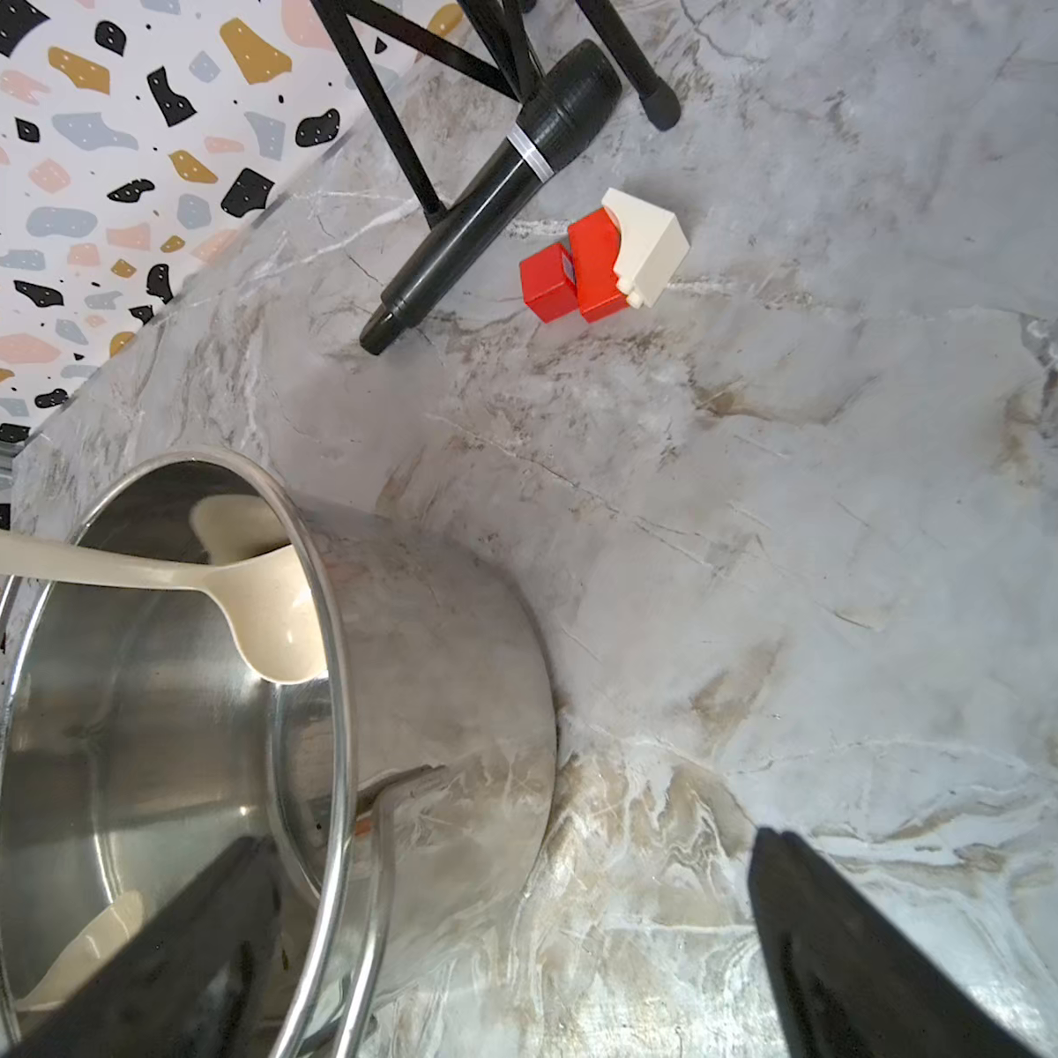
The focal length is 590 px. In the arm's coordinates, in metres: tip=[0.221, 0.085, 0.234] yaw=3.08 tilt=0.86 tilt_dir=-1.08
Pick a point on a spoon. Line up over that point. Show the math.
Spoon: pixel (259, 589)
Where the gripper would land: (770, 745)
Gap right in the picture ≈ -0.230 m
Gap up in the picture ≈ 0.071 m
Picture right, in the arm's axes = (cos(yaw), sin(yaw)) = (cos(3.08), sin(3.08)) = (-0.998, 0.062)
Picture up, in the arm's axes = (-sin(yaw), cos(yaw)) = (-0.062, -0.998)
Move = gap right × picture right + gap up × picture up = -0.230 × (-0.998, 0.062) + 0.071 × (-0.062, -0.998) = (0.225, -0.085) m
Goal = tip + move = (0.221, 0.085) + (0.225, -0.085) = (0.446, 0.000) m
Length of the move = √(0.225² + (-0.085)²) = 0.241 m
Already lined up (within 0.02 m)? 0.241 ≥ 0.02, so no
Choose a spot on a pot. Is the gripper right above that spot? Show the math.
Pot: pixel (388, 765)
Where the gripper would land: (770, 745)
Gap right in the picture ≈ -0.098 m
Gap up in the picture ≈ 0.000 m
Picture right, in the arm's axes = (cos(yaw), sin(yaw)) = (cos(3.08), sin(3.08)) = (-0.998, 0.062)
Picture up, in the arm's axes = (-sin(yaw), cos(yaw)) = (-0.062, -0.998)
Move = gap right × picture right + gap up × picture up = -0.098 × (-0.998, 0.062) + 0.000 × (-0.062, -0.998) = (0.098, -0.006) m
Goal = tip + move = (0.221, 0.085) + (0.098, -0.006) = (0.319, 0.079) m
Length of the move = √(0.098² + (-0.006)²) = 0.098 m
Lined up (within 0.02 m)? 0.098 ≥ 0.02, so no
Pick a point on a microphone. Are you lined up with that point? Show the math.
Microphone: pixel (559, 122)
Where the gripper would land: (770, 745)
Gap right in the picture ≈ -0.082 m
Gap up in the picture ≈ 0.337 m
Picture right, in the arm's axes = (cos(yaw), sin(yaw)) = (cos(3.08), sin(3.08)) = (-0.998, 0.062)
Picture up, in the arm's axes = (-sin(yaw), cos(yaw)) = (-0.062, -0.998)
Move = gap right × picture right + gap up × picture up = -0.082 × (-0.998, 0.062) + 0.337 × (-0.062, -0.998) = (0.061, -0.341) m
Goal = tip + move = (0.221, 0.085) + (0.061, -0.341) = (0.282, -0.256) m
Length of the move = √(0.061² + (-0.341)²) = 0.346 m
Lined up (within 0.02 m)? 0.346 ≥ 0.02, so no
